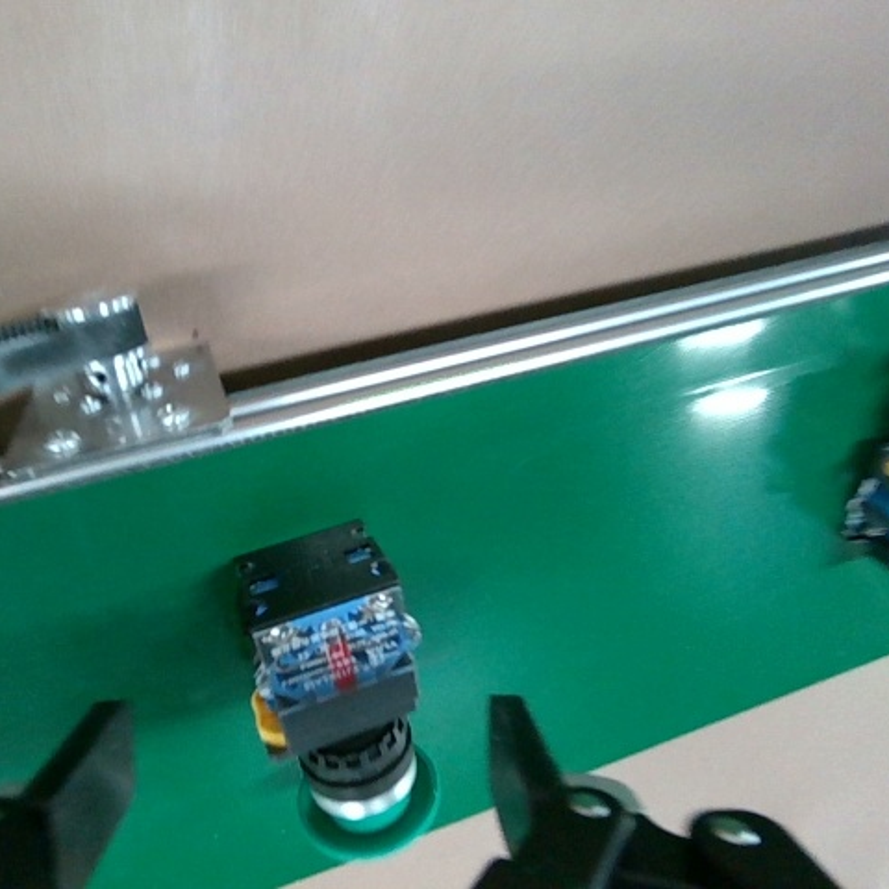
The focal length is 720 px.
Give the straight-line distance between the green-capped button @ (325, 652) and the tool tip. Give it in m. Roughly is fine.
approximately 0.02m
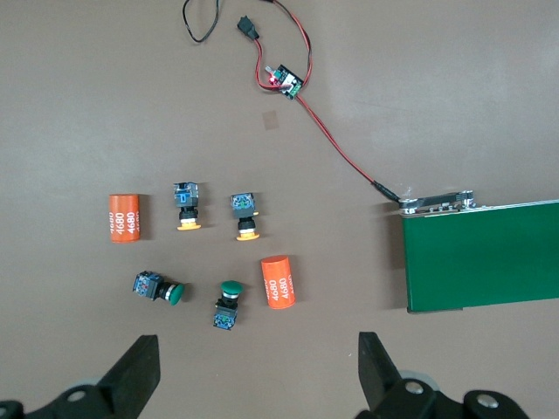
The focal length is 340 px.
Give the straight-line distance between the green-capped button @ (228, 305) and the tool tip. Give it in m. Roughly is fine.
approximately 0.44m
